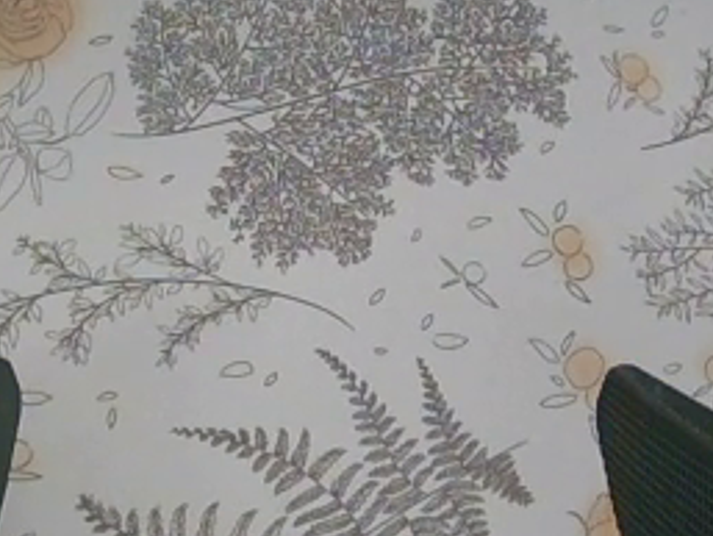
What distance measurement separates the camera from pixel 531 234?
0.314 metres

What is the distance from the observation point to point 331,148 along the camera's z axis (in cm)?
30.2

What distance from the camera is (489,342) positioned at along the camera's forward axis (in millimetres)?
304

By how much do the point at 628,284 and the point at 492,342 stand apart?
4.7 centimetres

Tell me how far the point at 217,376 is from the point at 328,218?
0.053 metres

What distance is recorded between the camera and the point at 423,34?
12.48 inches

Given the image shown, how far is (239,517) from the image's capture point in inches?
10.78

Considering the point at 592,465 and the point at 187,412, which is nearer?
the point at 187,412

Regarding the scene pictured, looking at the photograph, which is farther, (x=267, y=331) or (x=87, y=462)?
(x=267, y=331)

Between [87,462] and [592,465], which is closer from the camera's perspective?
[87,462]

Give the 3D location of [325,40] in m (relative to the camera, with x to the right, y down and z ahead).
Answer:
(-0.009, -0.064, 0.308)

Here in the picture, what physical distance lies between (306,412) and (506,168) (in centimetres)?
9.3

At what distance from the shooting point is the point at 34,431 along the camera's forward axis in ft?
0.864

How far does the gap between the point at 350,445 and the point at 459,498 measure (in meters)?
0.033

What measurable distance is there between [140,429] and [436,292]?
0.291 ft

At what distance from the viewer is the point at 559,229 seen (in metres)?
0.317

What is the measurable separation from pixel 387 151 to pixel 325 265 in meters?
0.038

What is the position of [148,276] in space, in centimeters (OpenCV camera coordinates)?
(-5.4, 0.2, 27.9)

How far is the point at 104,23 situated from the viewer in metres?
0.290

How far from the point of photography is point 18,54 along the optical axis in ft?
0.921

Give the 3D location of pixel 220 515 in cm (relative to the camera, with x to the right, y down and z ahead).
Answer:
(-3.4, 6.2, 27.2)
